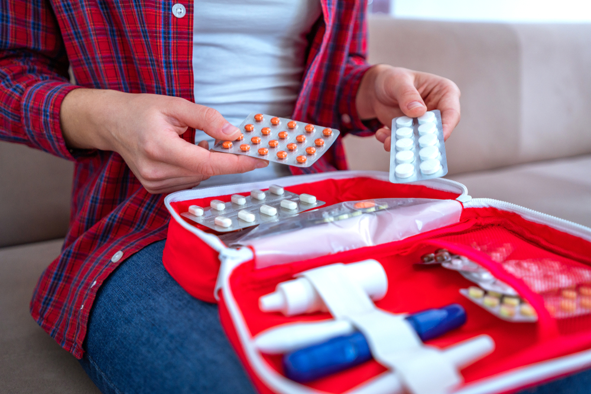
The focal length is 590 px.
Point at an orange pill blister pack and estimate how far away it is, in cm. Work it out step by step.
Location: (281, 140)
Edge pixels: (217, 143), (334, 142)
Span in pixels = sqrt((334 - 217)^2 + (143 - 142)^2) = 117 px
Real span: about 9.0 cm
Distance from the camera = focal length * real span / span in pixels = 590 * 9.0 / 117 = 45.4 cm
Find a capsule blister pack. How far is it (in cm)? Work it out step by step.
Location: (252, 208)
Edge pixels: (182, 215), (324, 201)
Span in pixels = sqrt((324 - 182)^2 + (215 - 201)^2) = 143 px
Real span: about 10.0 cm
Distance from the camera = focal length * real span / span in pixels = 590 * 10.0 / 143 = 41.3 cm
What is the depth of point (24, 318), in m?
0.495
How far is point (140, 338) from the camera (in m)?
0.369
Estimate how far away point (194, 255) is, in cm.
36.3
